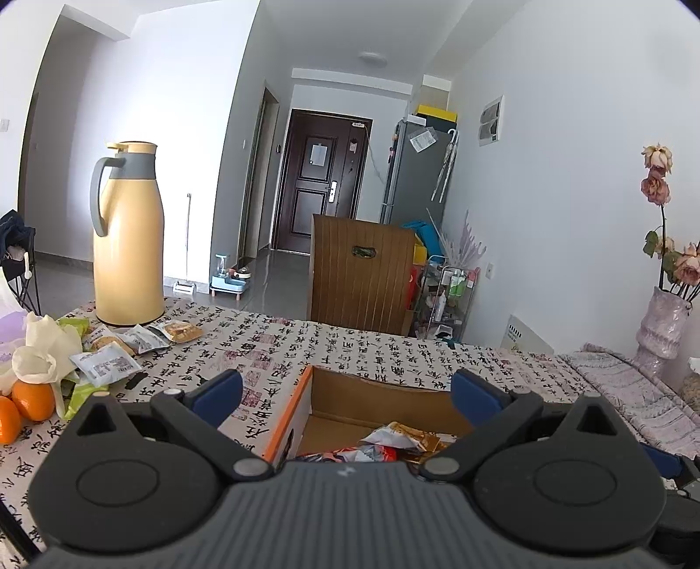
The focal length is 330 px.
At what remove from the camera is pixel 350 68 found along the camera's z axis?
3556 millimetres

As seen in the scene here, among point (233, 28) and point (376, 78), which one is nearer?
point (233, 28)

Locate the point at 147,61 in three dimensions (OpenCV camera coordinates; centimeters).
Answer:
(-182.8, -210.4, 200.2)

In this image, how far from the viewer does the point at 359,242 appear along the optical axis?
116.4 cm

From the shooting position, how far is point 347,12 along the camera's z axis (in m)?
2.150

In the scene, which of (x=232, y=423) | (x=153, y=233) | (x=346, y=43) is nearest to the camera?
(x=232, y=423)

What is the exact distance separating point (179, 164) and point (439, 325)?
2.409m

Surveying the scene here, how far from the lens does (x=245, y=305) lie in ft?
8.608

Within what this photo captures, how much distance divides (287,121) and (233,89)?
2.127 metres

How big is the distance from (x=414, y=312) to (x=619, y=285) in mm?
1310

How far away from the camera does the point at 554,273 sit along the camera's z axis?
121.0cm

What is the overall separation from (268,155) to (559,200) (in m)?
3.391

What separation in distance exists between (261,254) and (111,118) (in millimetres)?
2598

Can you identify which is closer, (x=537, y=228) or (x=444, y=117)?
(x=537, y=228)

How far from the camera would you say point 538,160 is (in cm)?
136.8

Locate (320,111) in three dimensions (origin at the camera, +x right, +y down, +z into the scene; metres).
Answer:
(-0.378, -2.578, 4.169)

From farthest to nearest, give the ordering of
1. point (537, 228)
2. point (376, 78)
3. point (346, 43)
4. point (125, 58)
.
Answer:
point (376, 78)
point (346, 43)
point (125, 58)
point (537, 228)

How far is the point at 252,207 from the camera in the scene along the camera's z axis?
373.6 cm

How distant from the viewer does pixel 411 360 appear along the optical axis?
0.562 m

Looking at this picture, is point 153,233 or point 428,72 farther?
point 428,72

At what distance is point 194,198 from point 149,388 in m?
2.485

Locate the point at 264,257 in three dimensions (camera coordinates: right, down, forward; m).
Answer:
(-1.066, -0.444, 4.135)

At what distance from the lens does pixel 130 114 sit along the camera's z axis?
7.047ft
